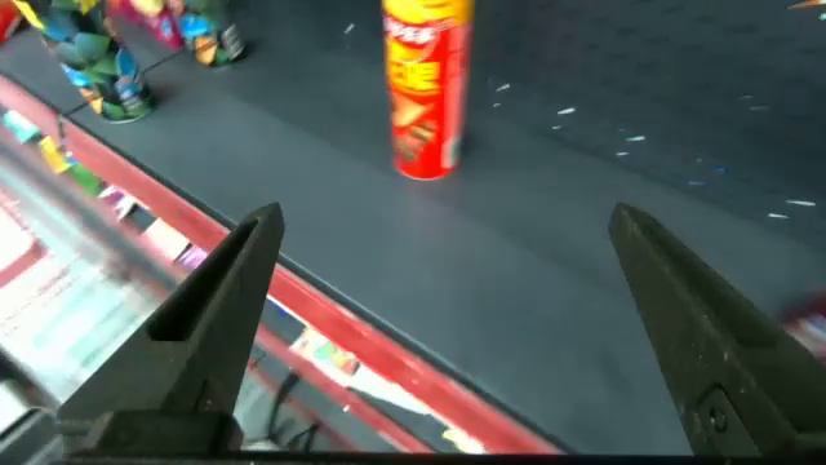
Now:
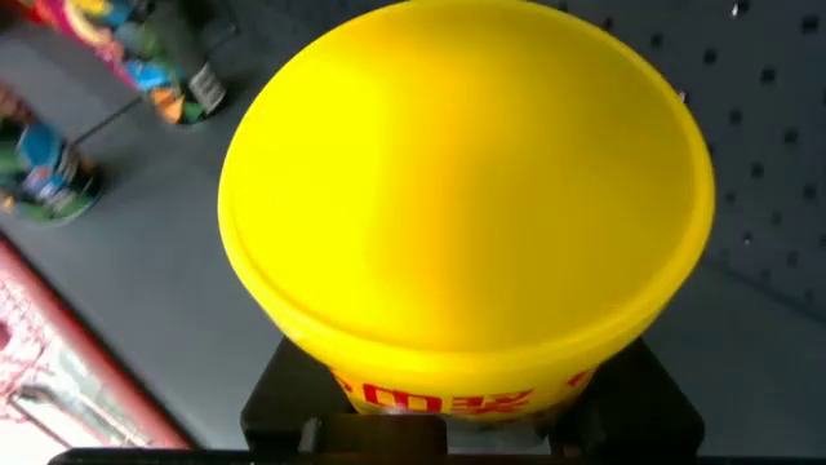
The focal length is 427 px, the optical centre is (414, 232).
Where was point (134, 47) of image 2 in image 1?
[192, 3]
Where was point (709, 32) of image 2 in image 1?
out of view
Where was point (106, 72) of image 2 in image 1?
[152, 38]
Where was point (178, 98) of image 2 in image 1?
[214, 45]
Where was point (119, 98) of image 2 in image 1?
[162, 54]
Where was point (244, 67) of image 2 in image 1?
[253, 36]
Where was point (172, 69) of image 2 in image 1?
[213, 22]
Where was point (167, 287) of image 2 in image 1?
[209, 154]
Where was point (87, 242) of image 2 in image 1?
[149, 131]
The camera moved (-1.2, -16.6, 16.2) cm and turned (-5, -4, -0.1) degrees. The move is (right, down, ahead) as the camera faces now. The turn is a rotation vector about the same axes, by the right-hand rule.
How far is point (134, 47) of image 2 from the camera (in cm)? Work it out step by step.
In image 1: (192, 3)
Lens distortion: small
With the camera's turn undone = (192, 3) rotated by (5, 4, 0.1) degrees = (219, -39)
Disparity in y = -39 − 47 = -86 px
Pixels from centre = -39 − 232 = -271 px
Depth = (focal length × move down − pixels from centre × move ahead) ÷ disparity = (427 × (-16.6) − (-271) × 16.2) ÷ (-86) = (-7088.2 − (-4390.2)) ÷ (-86) = -2698 ÷ (-86) = 31.4 cm
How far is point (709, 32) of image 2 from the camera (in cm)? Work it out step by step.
In image 1: out of view, so can't triangulate
Depth ≈ 20.7 cm
